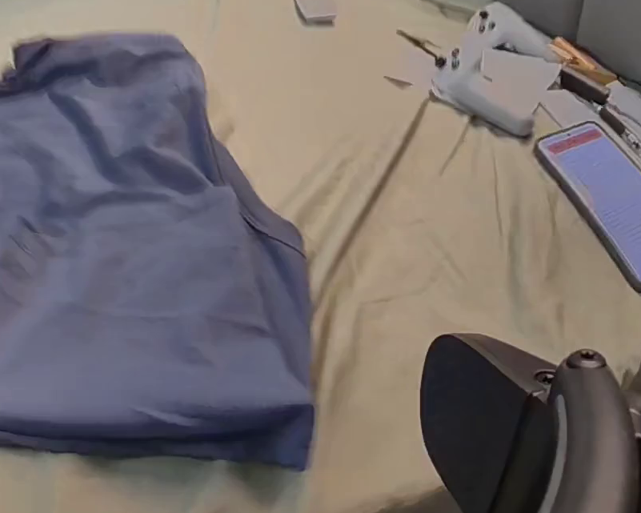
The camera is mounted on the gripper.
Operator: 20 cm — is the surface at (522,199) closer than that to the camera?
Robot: No
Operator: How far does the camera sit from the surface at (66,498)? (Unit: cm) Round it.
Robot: 18 cm
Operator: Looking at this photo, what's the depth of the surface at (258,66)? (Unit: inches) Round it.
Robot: 18 in
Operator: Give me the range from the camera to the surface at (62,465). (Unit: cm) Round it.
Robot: 18 cm
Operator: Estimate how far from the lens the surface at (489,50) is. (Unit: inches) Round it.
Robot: 19 in
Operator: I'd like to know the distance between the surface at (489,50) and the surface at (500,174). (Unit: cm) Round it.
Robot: 23 cm
